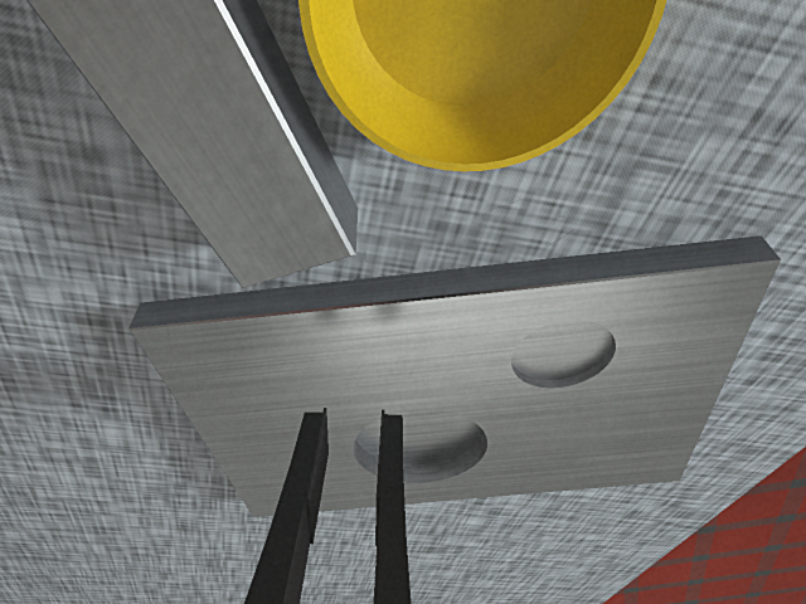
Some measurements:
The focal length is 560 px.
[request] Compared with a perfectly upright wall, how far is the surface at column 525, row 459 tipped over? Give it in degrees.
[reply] 90
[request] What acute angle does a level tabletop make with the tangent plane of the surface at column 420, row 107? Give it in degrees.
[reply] 51
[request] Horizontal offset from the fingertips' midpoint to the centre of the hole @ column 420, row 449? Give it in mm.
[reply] 49
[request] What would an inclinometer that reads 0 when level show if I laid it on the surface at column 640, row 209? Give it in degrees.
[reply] 0
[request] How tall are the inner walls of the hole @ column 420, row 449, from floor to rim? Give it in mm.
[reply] 7
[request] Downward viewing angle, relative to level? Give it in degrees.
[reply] 46
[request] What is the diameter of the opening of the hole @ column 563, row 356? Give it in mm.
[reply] 29
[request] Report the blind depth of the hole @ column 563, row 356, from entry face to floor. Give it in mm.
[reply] 3
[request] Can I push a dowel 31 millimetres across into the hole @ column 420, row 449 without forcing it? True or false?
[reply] True.
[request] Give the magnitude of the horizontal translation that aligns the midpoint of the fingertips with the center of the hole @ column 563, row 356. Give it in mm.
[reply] 57
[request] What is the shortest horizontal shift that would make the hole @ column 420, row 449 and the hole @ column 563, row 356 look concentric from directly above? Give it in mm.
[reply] 60
